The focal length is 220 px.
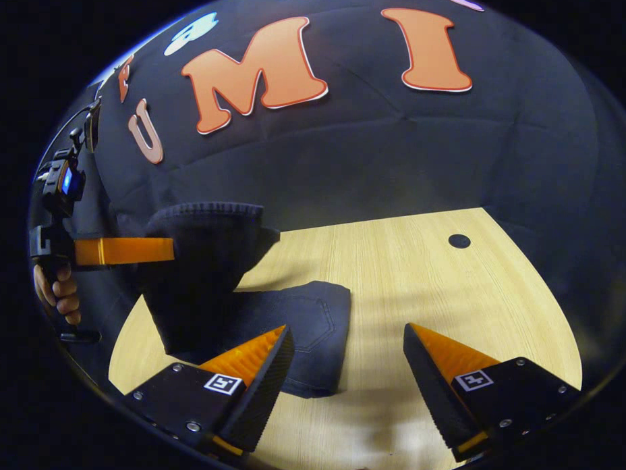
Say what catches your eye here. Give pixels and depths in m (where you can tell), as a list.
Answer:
- wooden table (449, 295): 0.157 m
- cuffs (206, 254)
- dark blue jeans (307, 325): 0.156 m

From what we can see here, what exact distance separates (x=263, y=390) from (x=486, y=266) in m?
0.223

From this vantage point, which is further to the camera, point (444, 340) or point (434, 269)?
point (434, 269)

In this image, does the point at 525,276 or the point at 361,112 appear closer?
the point at 525,276

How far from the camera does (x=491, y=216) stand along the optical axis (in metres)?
0.231

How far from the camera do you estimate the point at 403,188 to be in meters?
0.252

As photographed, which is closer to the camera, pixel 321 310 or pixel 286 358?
pixel 286 358

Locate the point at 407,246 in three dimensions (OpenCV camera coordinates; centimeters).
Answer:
(10.9, 1.5, 23.0)

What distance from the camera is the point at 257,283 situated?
0.263m

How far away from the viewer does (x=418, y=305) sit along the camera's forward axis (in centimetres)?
16.2

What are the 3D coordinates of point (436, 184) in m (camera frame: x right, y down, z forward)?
(0.155, -0.076, 0.236)

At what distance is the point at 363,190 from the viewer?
269mm

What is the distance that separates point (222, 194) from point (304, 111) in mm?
200

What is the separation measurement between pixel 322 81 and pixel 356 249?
0.742 ft

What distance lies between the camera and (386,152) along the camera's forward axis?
223 mm

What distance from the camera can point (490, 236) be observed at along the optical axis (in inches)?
7.53

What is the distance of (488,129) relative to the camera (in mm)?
160

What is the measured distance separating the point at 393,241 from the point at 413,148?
13.0 centimetres
